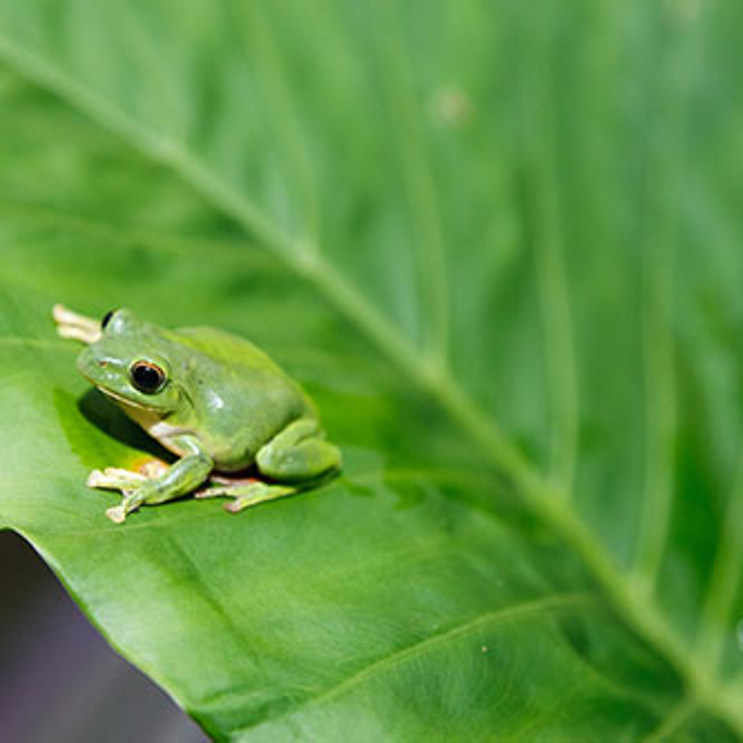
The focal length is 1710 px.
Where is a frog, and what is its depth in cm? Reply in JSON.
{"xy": [199, 413], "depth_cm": 24.0}
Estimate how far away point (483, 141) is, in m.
0.30
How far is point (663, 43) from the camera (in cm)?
31.4
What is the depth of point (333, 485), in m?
0.25
